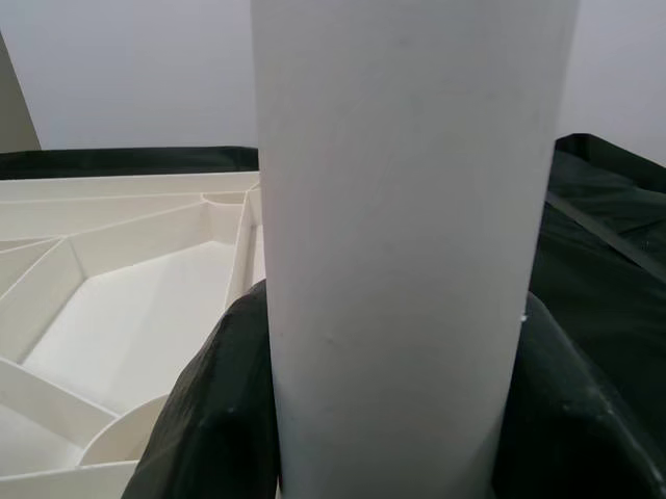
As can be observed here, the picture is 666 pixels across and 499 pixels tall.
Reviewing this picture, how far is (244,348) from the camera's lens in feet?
0.20

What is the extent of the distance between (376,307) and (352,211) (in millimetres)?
12

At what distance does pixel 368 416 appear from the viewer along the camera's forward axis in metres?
0.06

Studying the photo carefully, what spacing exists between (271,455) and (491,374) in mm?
34

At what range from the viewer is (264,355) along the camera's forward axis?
6.1 cm

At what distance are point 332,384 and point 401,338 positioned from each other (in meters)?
0.01

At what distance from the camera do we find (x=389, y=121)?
0.163 feet

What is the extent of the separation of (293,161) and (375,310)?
0.85 inches

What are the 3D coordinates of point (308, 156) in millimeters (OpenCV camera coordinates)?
(-3, -11, 53)

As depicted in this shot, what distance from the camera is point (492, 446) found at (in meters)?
0.06

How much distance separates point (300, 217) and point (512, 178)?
0.03 m

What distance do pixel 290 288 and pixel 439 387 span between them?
0.077 feet

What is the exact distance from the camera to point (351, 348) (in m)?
0.05

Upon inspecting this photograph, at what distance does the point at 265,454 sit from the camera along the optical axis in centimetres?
5.9

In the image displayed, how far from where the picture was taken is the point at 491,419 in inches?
2.30

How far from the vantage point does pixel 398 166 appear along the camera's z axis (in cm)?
5.0

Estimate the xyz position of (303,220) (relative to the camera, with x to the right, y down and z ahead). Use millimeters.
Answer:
(-4, -3, 54)

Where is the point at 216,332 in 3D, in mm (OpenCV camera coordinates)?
(-19, 14, 67)
